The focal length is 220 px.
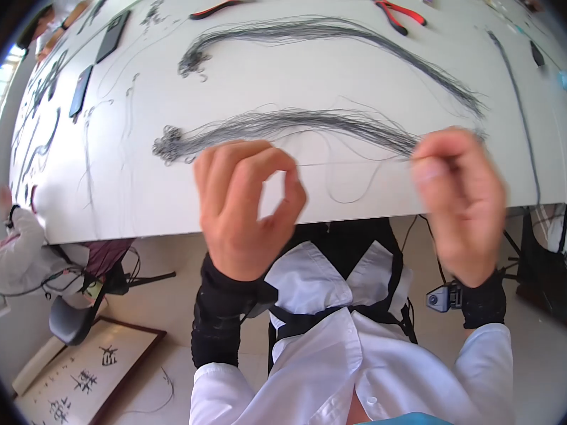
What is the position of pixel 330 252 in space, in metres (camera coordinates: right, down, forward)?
(0.099, 0.083, 0.443)

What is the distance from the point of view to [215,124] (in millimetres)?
253

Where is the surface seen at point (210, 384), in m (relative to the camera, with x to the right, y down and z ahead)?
(-0.102, 0.229, 0.212)

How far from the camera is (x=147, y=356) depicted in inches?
35.50

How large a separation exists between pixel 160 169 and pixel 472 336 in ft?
1.700

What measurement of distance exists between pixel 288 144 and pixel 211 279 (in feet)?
0.568

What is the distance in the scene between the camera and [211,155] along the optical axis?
0.451ft

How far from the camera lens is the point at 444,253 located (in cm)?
11.7

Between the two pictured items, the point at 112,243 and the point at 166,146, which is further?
the point at 112,243

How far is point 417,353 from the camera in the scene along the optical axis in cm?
22.6

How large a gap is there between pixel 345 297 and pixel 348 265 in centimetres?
7.4

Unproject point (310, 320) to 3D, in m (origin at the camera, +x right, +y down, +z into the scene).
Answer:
(0.050, 0.207, 0.379)

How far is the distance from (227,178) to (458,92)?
355 mm

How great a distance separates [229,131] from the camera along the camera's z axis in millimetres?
253

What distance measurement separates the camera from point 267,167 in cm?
13.4

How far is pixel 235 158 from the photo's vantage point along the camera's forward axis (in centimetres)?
13.2

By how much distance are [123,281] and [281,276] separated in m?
0.757

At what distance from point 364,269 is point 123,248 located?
0.869 m

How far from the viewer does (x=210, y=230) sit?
14.1cm
